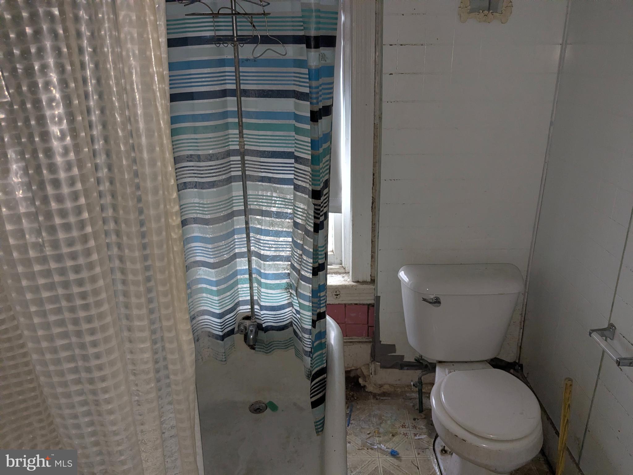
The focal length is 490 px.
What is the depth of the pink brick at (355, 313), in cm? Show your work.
Edges: (345, 314), (368, 314)
Actual size ~ 10.5 cm
Size in the image = 368 - 345 = 23 px
Distance from the camera = focal length * actual size / size in the image = 490 * 10.5 / 23 = 223.7 cm
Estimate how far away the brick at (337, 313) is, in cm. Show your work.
Edges: (337, 304), (337, 323)
Actual size ~ 8.8 cm
Size in the image = 323 - 304 = 19 px
Distance from the camera = focal length * actual size / size in the image = 490 * 8.8 / 19 = 226.9 cm
